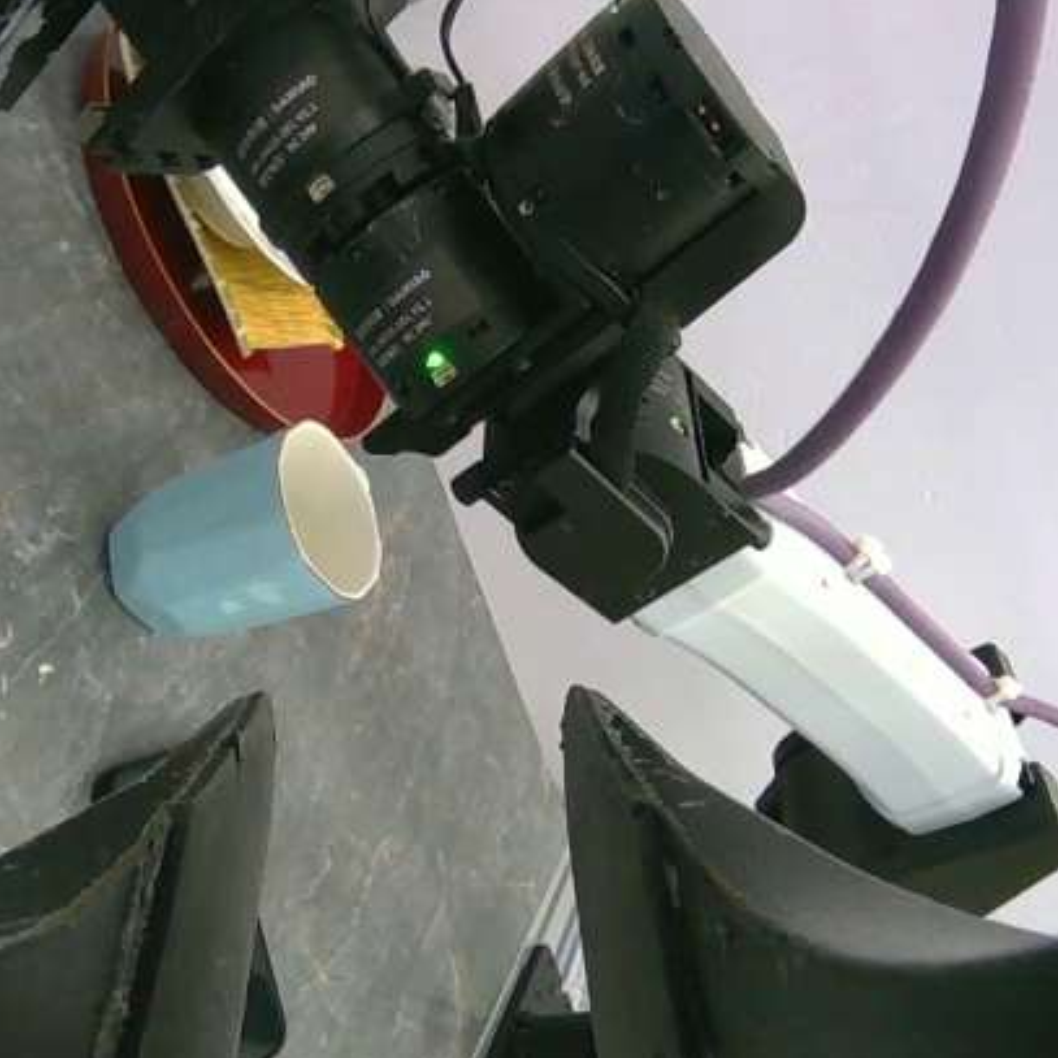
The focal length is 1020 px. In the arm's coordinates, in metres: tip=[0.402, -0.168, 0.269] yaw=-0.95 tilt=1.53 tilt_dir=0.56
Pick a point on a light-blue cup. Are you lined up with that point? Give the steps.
Light-blue cup: at (261, 536)
Spot straight below the gripper: left of the image
Error right in the image ≈ 0.137 m
Error up in the image ≈ 0.191 m
Image right, in the arm's axes = (cos(yaw), sin(yaw)) = (cos(-0.95), sin(-0.95)) = (0.582, -0.813)
Image up, in the arm's axes = (-sin(yaw), cos(yaw)) = (0.813, 0.582)
Move = error right · image right + error up · image up = 0.137 · (0.582, -0.813) + 0.191 · (0.813, 0.582) = (0.235, 0.000) m
New position = tip + move = (0.402, -0.168) + (0.235, 0.000) = (0.637, -0.168) m
Length of the move = √(0.235² + 0.000²) = 0.235 m
Lined up (within 0.02 m)? 0.235 ≥ 0.02, so no
